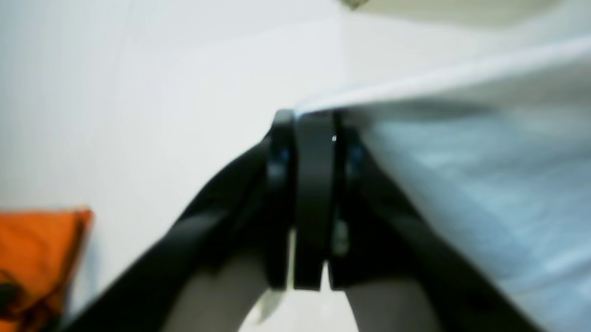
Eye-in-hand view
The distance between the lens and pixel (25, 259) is 52.8 cm.
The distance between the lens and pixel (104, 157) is 50.6 cm.
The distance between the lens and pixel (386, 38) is 34.4 cm.
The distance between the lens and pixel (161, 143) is 45.5 cm.
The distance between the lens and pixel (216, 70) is 43.2 cm.
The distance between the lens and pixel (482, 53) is 30.5 cm.
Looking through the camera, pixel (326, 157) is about 9.8 cm away.
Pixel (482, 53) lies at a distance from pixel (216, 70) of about 25.3 cm.
